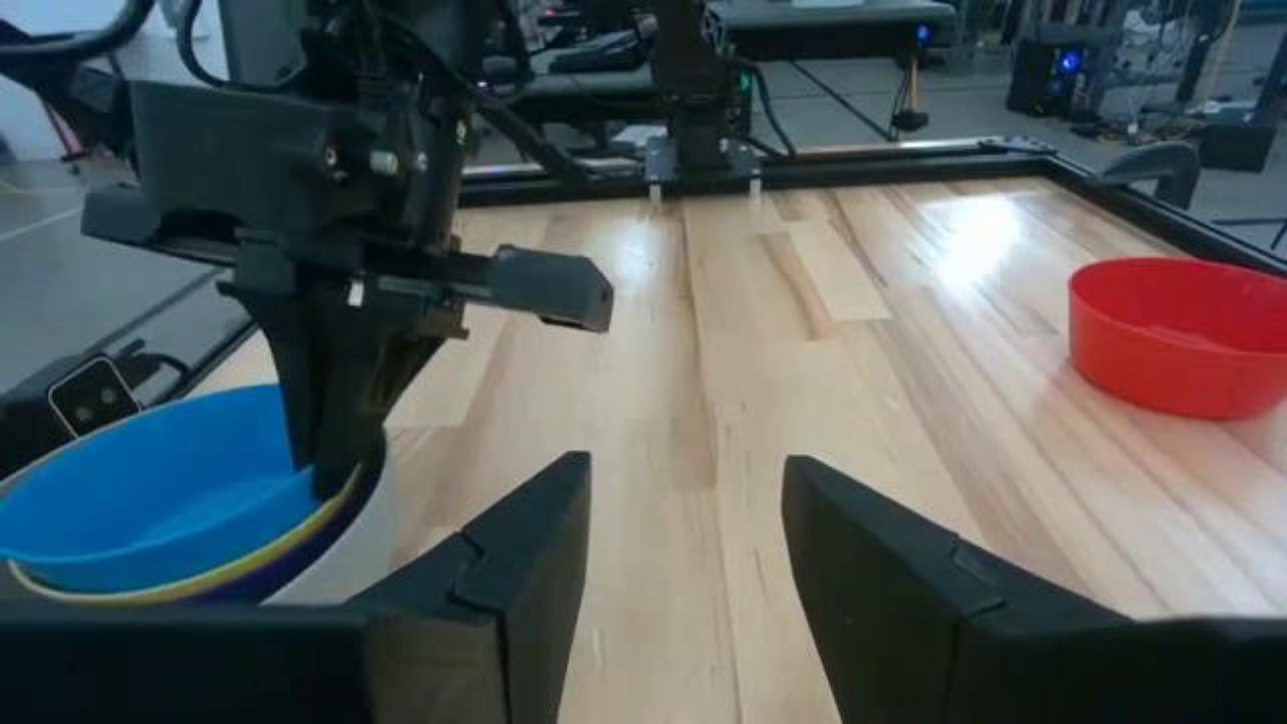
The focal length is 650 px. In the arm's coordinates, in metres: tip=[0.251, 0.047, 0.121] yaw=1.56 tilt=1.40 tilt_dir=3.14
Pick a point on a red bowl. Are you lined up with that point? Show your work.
Red bowl: at (1177, 320)
Spot straight below the gripper: below the image
Error right in the image ≈ 0.308 m
Error up in the image ≈ 0.265 m
Image right, in the arm's axes = (cos(yaw), sin(yaw)) = (cos(1.56), sin(1.56)) = (0.011, 1.000)
Image up, in the arm's axes = (-sin(yaw), cos(yaw)) = (-1.000, 0.011)
Move = error right · image right + error up · image up = 0.308 · (0.011, 1.000) + 0.265 · (-1.000, 0.011) = (-0.262, 0.311) m
Goal = tip + move = (0.251, 0.047) + (-0.262, 0.311) = (-0.011, 0.358) m
Length of the move = √((-0.262)² + 0.311²) = 0.407 m
Lined up (within 0.02 m)? 0.407 ≥ 0.02, so no
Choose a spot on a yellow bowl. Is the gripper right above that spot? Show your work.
Yellow bowl: at (256, 560)
Spot straight below the gripper: below the image
Error right in the image ≈ -0.142 m
Error up in the image ≈ 0.066 m
Image right, in the arm's axes = (cos(yaw), sin(yaw)) = (cos(1.56), sin(1.56)) = (0.011, 1.000)
Image up, in the arm's axes = (-sin(yaw), cos(yaw)) = (-1.000, 0.011)
Move = error right · image right + error up · image up = -0.142 · (0.011, 1.000) + 0.066 · (-1.000, 0.011) = (-0.068, -0.141) m
Goal = tip + move = (0.251, 0.047) + (-0.068, -0.141) = (0.183, -0.094) m
Length of the move = √((-0.068)² + (-0.141)²) = 0.157 m
Lined up (within 0.02 m)? 0.157 ≥ 0.02, so no
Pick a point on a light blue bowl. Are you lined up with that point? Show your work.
Light blue bowl: at (175, 489)
Spot straight below the gripper: below the image
Error right in the image ≈ -0.212 m
Error up in the image ≈ 0.125 m
Image right, in the arm's axes = (cos(yaw), sin(yaw)) = (cos(1.56), sin(1.56)) = (0.011, 1.000)
Image up, in the arm's axes = (-sin(yaw), cos(yaw)) = (-1.000, 0.011)
Move = error right · image right + error up · image up = -0.212 · (0.011, 1.000) + 0.125 · (-1.000, 0.011) = (-0.127, -0.211) m
Goal = tip + move = (0.251, 0.047) + (-0.127, -0.211) = (0.124, -0.164) m
Length of the move = √((-0.127)² + (-0.211)²) = 0.246 m
Lined up (within 0.02 m)? 0.246 ≥ 0.02, so no
